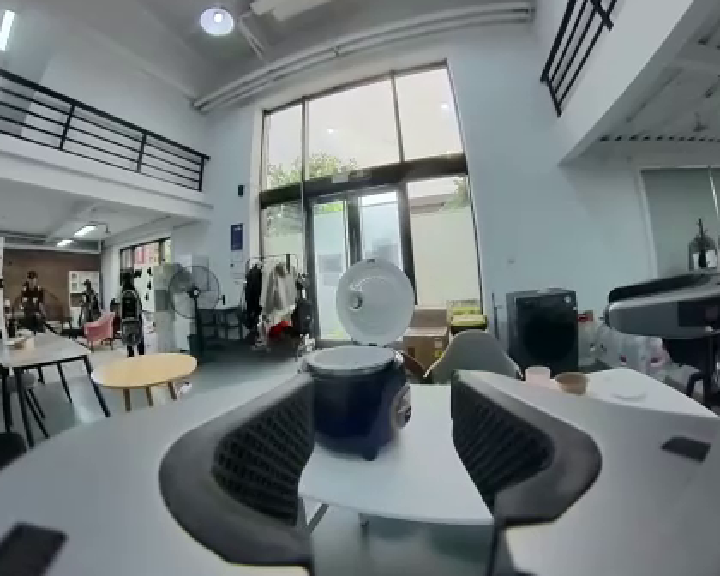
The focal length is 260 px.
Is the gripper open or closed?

The gripper is open.

If you measured straight from the spot at pixel (398, 182) to the cooker seen at (355, 396) with a ruler, what would you get? Tell me briefly.

approx 14 ft

Which of these is closer to the viewer: the cooker seen at (355, 396) or the spot at pixel (614, 155)? Tell me briefly.

I'd say the cooker seen at (355, 396).

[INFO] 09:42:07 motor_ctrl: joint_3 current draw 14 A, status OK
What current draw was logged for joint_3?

14 A

Estimate the camera's range to the spot at pixel (251, 155). Tell me briefly.

The spot at pixel (251, 155) sits about 17 ft away.

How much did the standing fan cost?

I can't tell the fan's price from a photo.

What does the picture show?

A gripper's two dark jaws face a dark blue rice cooker with its lid up on a white table, in a high-ceilinged room with tall windows, a clothes rack and a fan.

